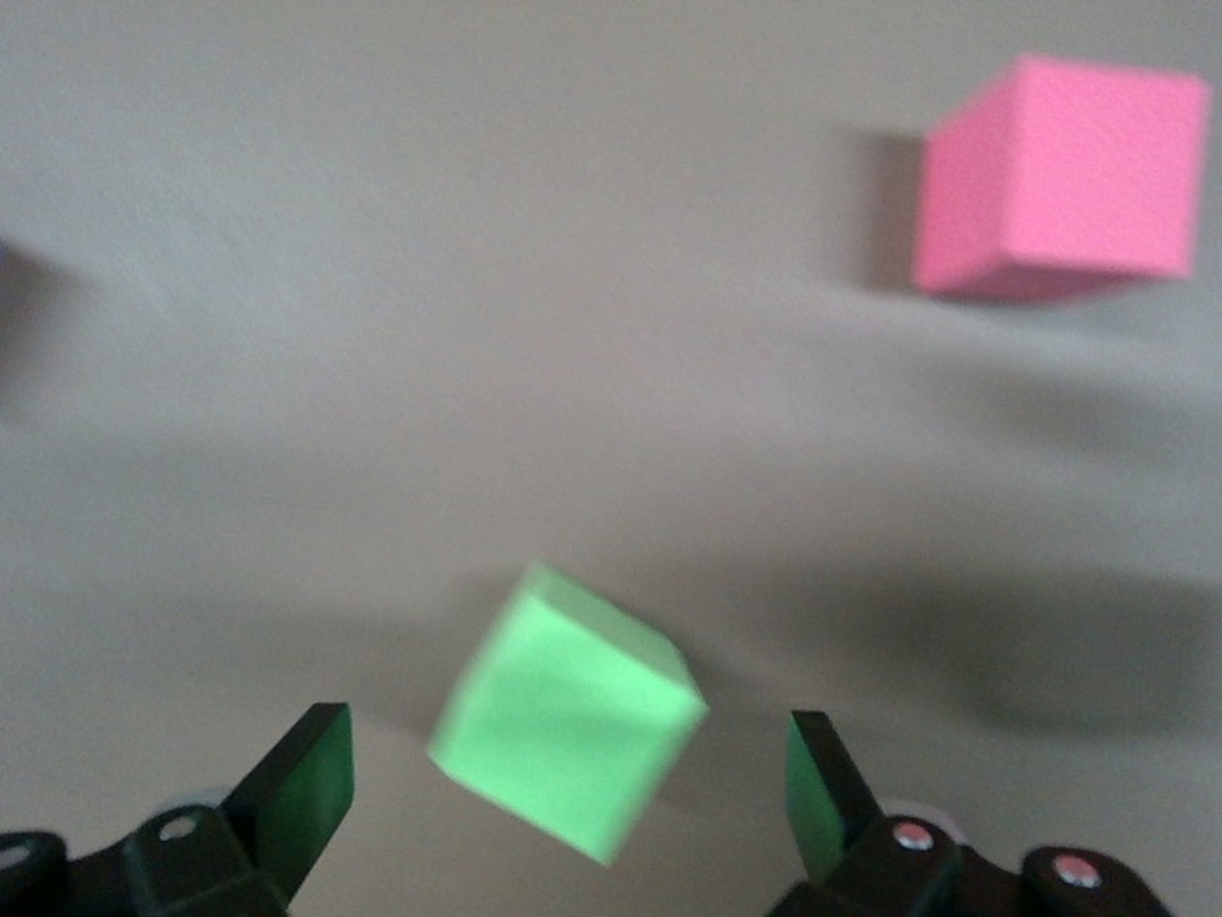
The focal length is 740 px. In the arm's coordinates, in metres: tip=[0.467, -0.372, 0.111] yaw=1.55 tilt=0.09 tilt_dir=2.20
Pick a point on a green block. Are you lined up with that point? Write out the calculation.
Green block: at (575, 707)
Where the gripper would land: (568, 669)
Offset right in the picture ≈ 0.001 m
Offset up in the picture ≈ -0.012 m
Picture right, in the arm's axes = (cos(yaw), sin(yaw)) = (cos(1.55), sin(1.55)) = (0.021, 1.000)
Picture up, in the arm's axes = (-sin(yaw), cos(yaw)) = (-1.000, 0.021)
Move = offset right × picture right + offset up × picture up = 0.001 × (0.021, 1.000) + (-0.012) × (-1.000, 0.021) = (0.012, 0.001) m
Target = tip + move = (0.467, -0.372) + (0.012, 0.001) = (0.479, -0.371) m
Distance to move = √(0.012² + 0.001²) = 0.012 m
Lined up (within 0.02 m)? 0.012 < 0.02, so yes
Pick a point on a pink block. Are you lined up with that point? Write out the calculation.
Pink block: at (1062, 180)
Where the gripper would land: (568, 669)
Offset right in the picture ≈ 0.153 m
Offset up in the picture ≈ 0.144 m
Picture right, in the arm's axes = (cos(yaw), sin(yaw)) = (cos(1.55), sin(1.55)) = (0.021, 1.000)
Picture up, in the arm's axes = (-sin(yaw), cos(yaw)) = (-1.000, 0.021)
Move = offset right × picture right + offset up × picture up = 0.153 × (0.021, 1.000) + 0.144 × (-1.000, 0.021) = (-0.141, 0.156) m
Target = tip + move = (0.467, -0.372) + (-0.141, 0.156) = (0.326, -0.216) m
Distance to move = √((-0.141)² + 0.156²) = 0.210 m
Lined up (within 0.02 m)? 0.210 ≥ 0.02, so no
